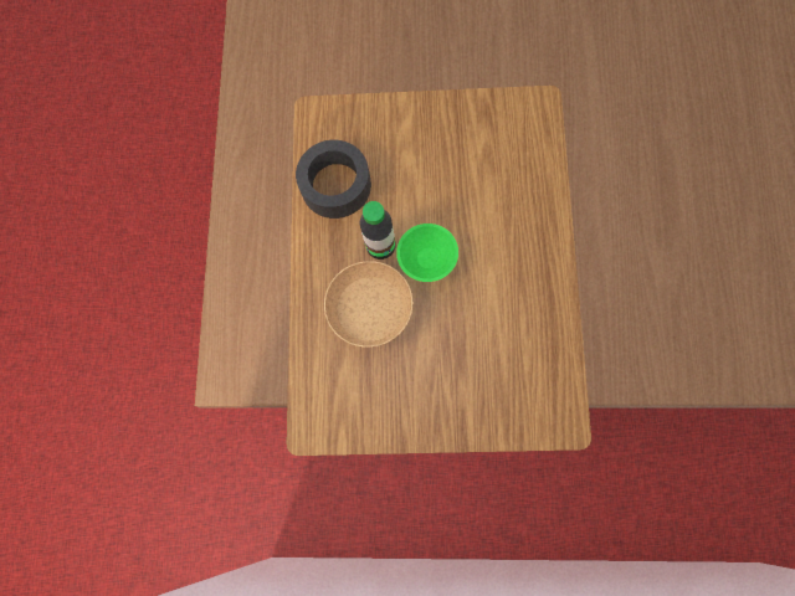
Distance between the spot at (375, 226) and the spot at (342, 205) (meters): 0.11
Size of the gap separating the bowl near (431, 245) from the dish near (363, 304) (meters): 0.01
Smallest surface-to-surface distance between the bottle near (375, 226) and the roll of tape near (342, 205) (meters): 0.05
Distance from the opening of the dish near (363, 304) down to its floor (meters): 0.03
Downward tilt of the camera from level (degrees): 74
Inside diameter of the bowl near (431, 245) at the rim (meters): 0.08
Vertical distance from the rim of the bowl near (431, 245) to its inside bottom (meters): 0.03
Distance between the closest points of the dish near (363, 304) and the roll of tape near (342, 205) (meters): 0.09
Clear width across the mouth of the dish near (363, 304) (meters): 0.13
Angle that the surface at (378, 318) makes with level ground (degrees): 0
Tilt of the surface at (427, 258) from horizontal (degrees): 0
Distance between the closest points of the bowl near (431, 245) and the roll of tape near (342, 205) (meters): 0.09
